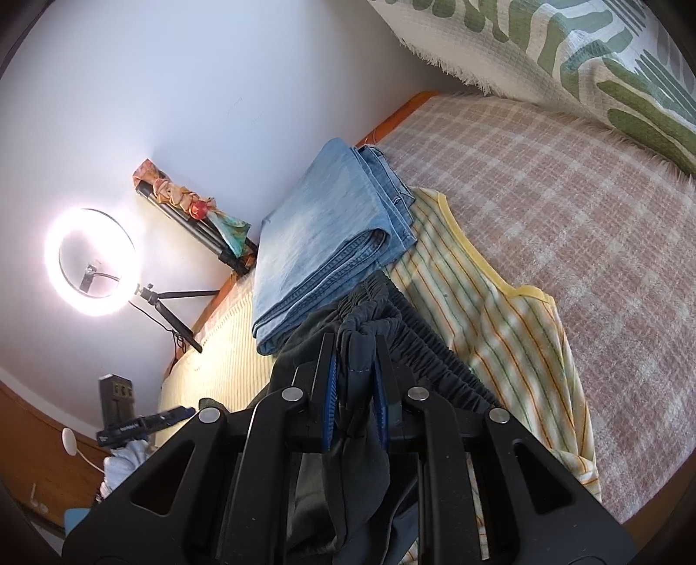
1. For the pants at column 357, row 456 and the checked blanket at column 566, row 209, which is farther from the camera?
checked blanket
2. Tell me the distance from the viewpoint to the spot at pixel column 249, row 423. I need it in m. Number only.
0.070
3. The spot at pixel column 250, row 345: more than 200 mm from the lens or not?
yes
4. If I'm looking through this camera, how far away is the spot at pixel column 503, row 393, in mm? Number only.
137
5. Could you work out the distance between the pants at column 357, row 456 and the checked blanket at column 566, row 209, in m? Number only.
0.231
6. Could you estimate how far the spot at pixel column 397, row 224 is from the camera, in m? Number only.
0.264
